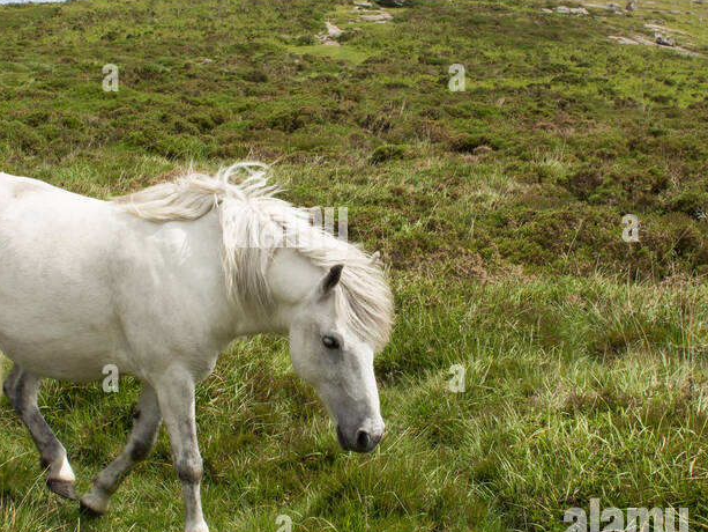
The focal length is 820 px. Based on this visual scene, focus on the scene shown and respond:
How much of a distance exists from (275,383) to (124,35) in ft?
136

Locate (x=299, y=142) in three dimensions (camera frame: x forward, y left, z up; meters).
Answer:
(17.15, 1.16, 2.56)

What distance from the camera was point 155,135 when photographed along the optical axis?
17280mm

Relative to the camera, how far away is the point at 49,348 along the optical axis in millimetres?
4233

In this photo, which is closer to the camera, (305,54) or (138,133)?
(138,133)

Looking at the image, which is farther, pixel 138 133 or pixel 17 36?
pixel 17 36

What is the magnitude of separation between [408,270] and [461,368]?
2350 mm

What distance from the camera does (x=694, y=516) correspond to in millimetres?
4295

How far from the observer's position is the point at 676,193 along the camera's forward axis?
40.4 ft

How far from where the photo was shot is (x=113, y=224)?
4176 millimetres

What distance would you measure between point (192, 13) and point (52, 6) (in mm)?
11206

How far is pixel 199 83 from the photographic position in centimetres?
2726

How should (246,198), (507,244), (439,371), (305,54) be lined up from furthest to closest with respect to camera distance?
1. (305,54)
2. (507,244)
3. (439,371)
4. (246,198)

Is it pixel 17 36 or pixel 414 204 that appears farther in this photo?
pixel 17 36

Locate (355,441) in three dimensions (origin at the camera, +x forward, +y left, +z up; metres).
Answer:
(3.74, 0.00, -0.80)

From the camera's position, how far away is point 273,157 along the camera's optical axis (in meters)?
14.9

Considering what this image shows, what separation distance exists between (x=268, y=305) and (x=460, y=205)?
7501 mm

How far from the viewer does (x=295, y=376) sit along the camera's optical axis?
230 inches

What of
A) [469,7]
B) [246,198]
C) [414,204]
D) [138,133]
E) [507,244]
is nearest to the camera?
[246,198]

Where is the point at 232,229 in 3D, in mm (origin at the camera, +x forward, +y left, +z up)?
(3945, 592, 175)

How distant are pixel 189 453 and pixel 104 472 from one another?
64 cm

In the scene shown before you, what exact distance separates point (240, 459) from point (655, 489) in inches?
90.4

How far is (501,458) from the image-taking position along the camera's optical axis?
15.7 feet
